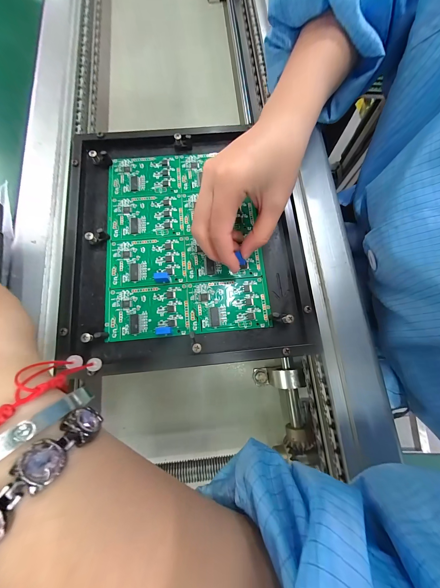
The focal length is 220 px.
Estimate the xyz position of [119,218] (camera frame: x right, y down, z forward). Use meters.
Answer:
(-0.106, -0.078, 0.228)

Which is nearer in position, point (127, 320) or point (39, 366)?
point (39, 366)

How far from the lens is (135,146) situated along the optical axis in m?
0.25

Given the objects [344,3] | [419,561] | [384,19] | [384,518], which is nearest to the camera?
[419,561]

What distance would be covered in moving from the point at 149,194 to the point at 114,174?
1.87 inches

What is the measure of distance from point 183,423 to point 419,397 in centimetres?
25.1

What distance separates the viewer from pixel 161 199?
0.23m

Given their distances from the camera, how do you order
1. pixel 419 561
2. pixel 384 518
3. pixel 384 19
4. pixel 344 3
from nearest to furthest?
1. pixel 419 561
2. pixel 384 518
3. pixel 344 3
4. pixel 384 19

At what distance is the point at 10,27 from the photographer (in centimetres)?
61.6

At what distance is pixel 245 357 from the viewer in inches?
7.49

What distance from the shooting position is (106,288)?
211 mm

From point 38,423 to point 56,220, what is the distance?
221 mm

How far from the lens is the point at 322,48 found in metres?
0.18

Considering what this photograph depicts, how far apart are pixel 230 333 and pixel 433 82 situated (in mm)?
260

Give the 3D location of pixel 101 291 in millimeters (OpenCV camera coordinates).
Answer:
(-115, -2, 211)

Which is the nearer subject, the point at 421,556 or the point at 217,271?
the point at 421,556

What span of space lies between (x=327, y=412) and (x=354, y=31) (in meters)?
0.31

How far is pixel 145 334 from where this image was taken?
201 mm

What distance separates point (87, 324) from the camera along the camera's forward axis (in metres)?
0.20

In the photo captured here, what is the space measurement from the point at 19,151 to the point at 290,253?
4.661 feet

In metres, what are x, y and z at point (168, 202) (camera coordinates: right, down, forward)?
(-0.055, -0.098, 0.234)

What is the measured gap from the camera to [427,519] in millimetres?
93
